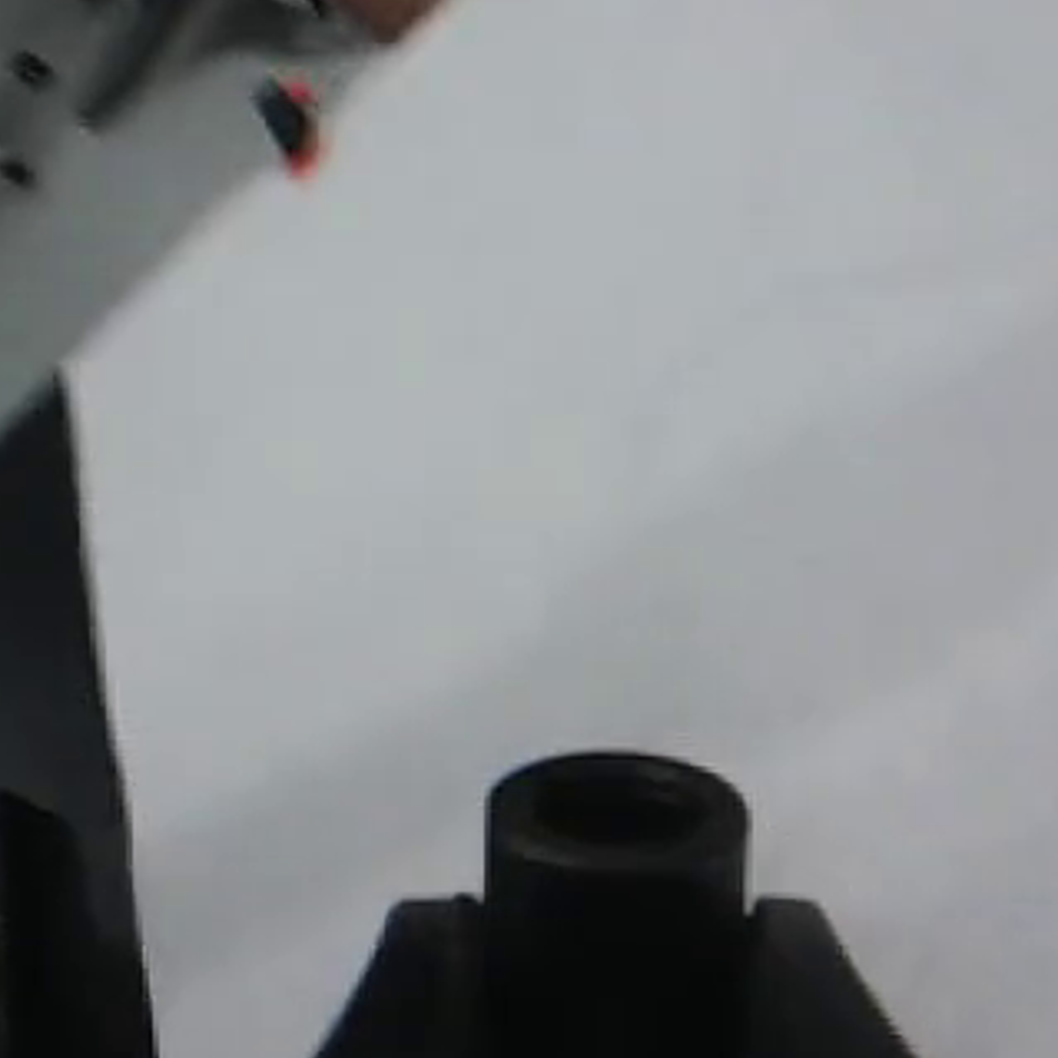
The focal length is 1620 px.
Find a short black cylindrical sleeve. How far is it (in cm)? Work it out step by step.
Pixel: (615, 1043)
Edge pixels: (474, 1021), (742, 1041)
Size in pixels = √((742 − 474)² + (1041 − 1021)²) = 269 px
Actual size ≈ 1.7 cm
Distance from the camera = focal length × actual size ÷ size in pixels = 1620 × 1.7 ÷ 269 = 10.2 cm
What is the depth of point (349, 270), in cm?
55.2
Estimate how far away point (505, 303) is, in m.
0.483
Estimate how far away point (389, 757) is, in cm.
40.6
